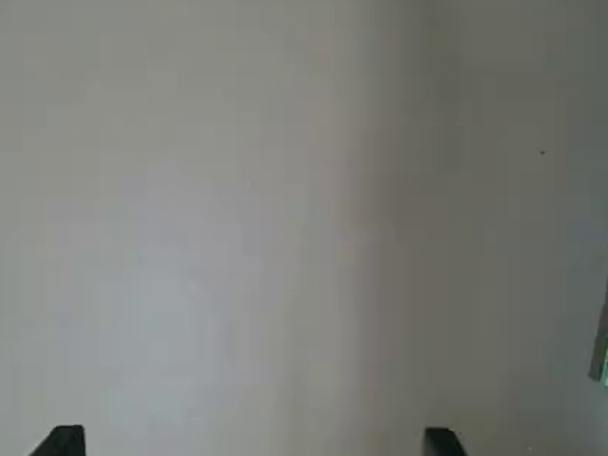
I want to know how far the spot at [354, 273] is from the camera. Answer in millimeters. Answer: Close to 608 mm.
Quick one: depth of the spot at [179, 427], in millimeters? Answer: Depth: 616 mm.
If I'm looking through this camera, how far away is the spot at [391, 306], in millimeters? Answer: Close to 612 mm.
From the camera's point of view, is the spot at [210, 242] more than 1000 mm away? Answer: no
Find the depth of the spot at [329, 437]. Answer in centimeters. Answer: Approximately 62.1 cm.
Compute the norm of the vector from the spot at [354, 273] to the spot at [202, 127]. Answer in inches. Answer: Just about 8.7 in.
